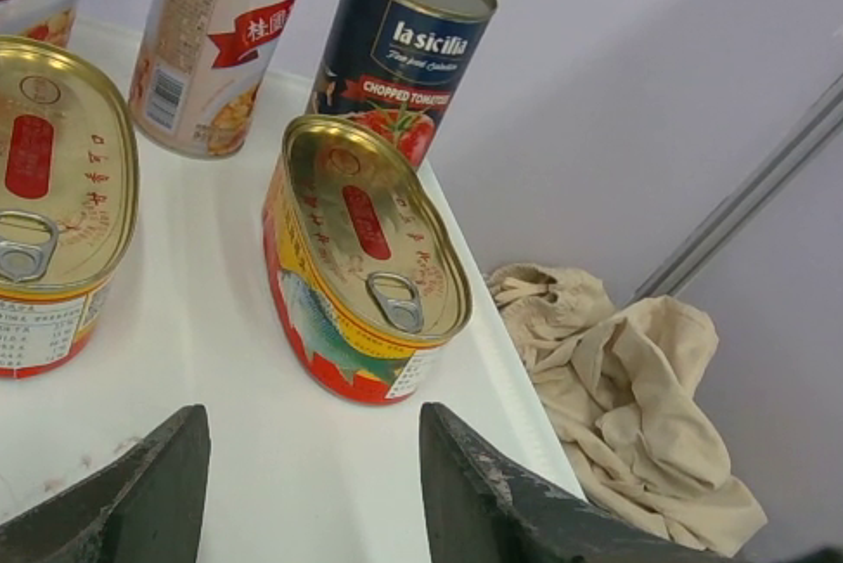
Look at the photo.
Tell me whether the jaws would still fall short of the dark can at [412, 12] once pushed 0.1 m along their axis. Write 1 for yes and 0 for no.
1
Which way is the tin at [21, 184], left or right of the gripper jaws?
Left
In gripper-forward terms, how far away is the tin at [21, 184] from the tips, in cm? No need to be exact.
~10 cm
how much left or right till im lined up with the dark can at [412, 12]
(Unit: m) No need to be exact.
0.05 m right
